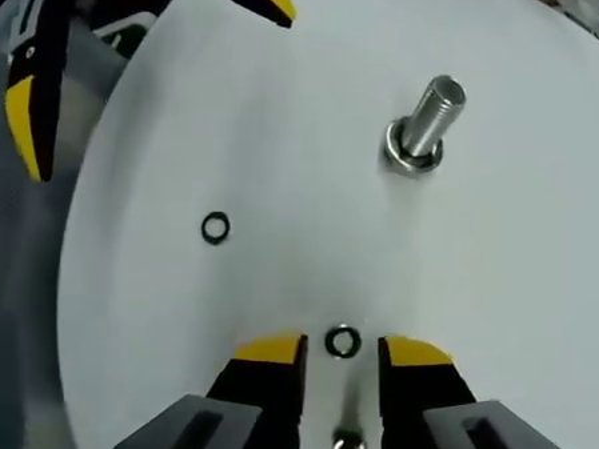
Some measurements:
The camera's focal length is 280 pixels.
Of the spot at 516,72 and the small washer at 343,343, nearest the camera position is the small washer at 343,343.
